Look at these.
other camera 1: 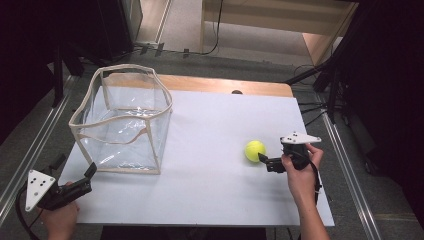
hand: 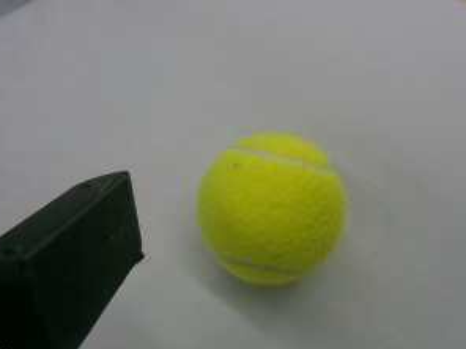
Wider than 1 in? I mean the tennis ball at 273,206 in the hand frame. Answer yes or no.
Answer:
Yes
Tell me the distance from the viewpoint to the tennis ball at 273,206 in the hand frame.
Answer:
5.0 in from the camera.
